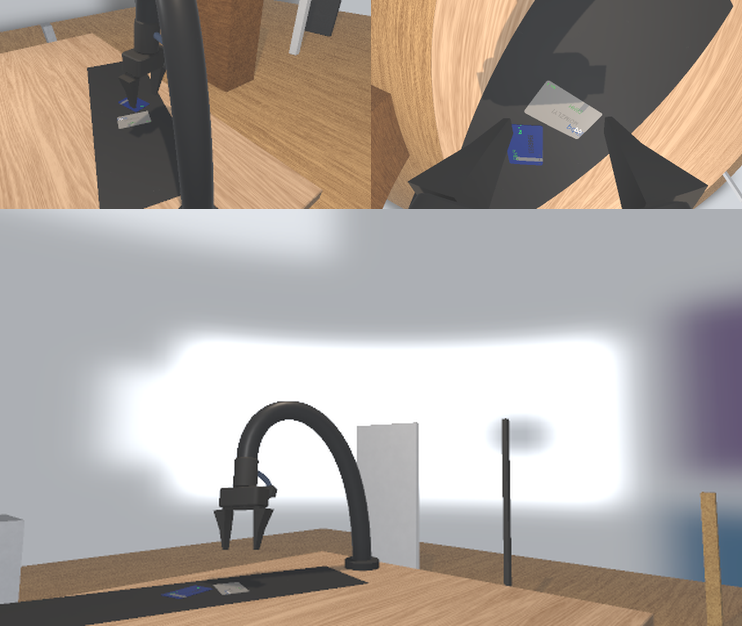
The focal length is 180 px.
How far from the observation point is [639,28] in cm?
16.5

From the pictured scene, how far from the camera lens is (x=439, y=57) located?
177mm

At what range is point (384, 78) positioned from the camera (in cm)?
93.0

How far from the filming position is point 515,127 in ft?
0.766

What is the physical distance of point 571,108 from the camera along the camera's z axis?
21.9 cm

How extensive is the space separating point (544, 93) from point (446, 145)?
0.198 m

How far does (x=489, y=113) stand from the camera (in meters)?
0.222

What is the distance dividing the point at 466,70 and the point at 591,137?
188 mm

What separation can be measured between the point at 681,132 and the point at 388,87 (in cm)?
172.3

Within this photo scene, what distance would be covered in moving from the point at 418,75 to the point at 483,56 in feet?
3.741

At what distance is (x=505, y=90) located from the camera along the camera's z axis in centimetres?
20.3

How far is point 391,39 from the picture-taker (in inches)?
30.72

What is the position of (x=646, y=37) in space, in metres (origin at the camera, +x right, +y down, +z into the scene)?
(0.099, -0.072, 0.170)

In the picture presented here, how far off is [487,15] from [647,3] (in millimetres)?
166

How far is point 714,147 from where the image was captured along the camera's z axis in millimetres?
310

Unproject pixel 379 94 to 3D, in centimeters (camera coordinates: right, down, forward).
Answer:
(-142.2, -2.8, 93.1)

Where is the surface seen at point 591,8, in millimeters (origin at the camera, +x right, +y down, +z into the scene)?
(33, -93, 154)
